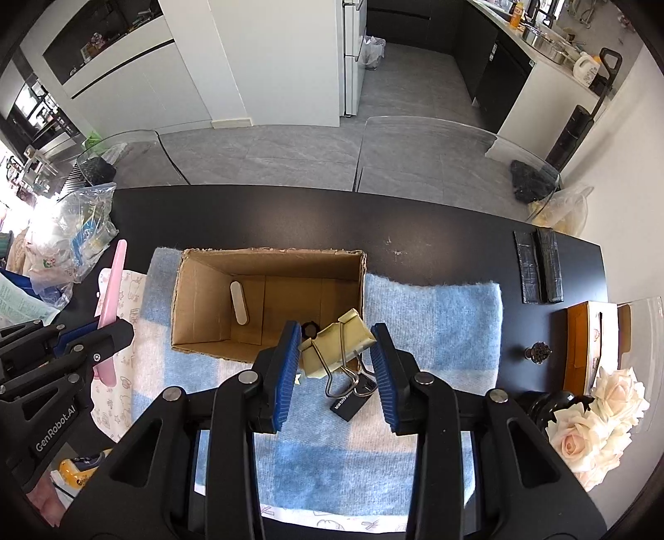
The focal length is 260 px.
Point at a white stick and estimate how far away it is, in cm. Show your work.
Location: (238, 302)
Opposite edges: (235, 280), (242, 325)
Apparent size = sqrt((242 - 235)^2 + (325 - 280)^2) = 46 px
True size: about 6.4 cm
Depth = focal length * true size / apparent size = 260 * 6.4 / 46 = 36.2 cm
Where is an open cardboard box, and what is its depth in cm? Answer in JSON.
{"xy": [265, 299], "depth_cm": 35.2}
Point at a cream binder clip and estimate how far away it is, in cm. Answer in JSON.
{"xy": [338, 347], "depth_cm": 10.3}
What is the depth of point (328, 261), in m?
0.26
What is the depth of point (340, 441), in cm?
29.3
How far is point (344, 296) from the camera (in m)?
0.34
